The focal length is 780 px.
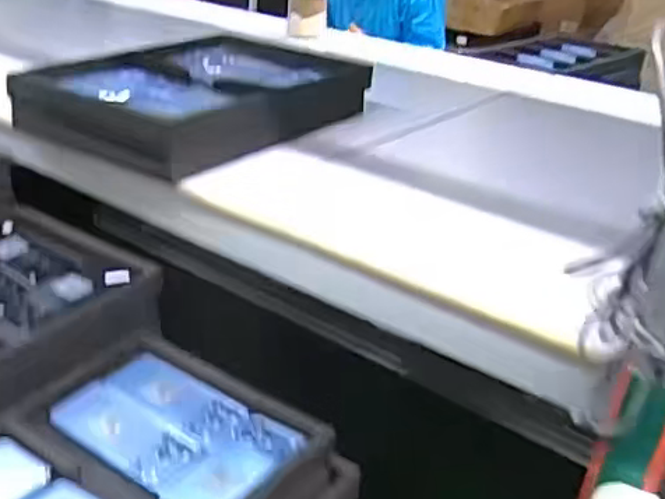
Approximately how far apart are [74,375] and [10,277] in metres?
0.200

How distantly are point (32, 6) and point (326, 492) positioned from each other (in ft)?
6.052

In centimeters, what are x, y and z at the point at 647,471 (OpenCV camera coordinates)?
(23.6, 16.9, 61.0)

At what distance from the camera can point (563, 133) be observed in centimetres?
107.1

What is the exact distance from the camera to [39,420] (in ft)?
2.580

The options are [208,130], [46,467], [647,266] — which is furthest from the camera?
[208,130]

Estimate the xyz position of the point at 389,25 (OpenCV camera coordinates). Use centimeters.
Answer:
(14.4, -59.4, 213.4)

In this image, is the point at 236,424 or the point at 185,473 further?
the point at 236,424

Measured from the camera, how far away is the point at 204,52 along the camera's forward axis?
119.8cm

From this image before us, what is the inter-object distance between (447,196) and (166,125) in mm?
376

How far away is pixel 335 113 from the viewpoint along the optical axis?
1.157 m

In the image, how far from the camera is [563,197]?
3.310ft

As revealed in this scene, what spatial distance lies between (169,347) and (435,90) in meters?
0.626

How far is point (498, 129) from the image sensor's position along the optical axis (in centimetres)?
109.1

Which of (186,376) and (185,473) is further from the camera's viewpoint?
(186,376)

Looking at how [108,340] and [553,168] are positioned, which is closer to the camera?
[108,340]

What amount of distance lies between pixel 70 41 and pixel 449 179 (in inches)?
63.48

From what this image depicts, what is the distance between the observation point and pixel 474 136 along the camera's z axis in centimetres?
108.8

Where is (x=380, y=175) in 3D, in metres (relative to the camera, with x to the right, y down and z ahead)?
(0.060, -0.096, 1.033)

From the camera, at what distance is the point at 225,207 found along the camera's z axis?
89.7 centimetres

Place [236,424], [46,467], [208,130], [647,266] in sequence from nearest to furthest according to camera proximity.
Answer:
[647,266] < [46,467] < [236,424] < [208,130]

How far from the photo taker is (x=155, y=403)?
0.853 metres

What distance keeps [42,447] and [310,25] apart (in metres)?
1.147
